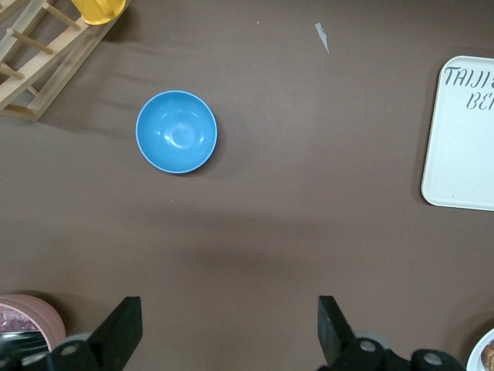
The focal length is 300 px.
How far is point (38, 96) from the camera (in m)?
0.521
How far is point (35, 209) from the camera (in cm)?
56.0
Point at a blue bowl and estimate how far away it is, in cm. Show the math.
Position in the image: (175, 127)
Opposite edges: (176, 90), (176, 172)
Apparent size = 172 − 90 = 82 px
Real size ≈ 13.5 cm
Depth = focal length × real size / apparent size = 300 × 13.5 / 82 = 49.4 cm
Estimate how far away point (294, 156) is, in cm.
54.5
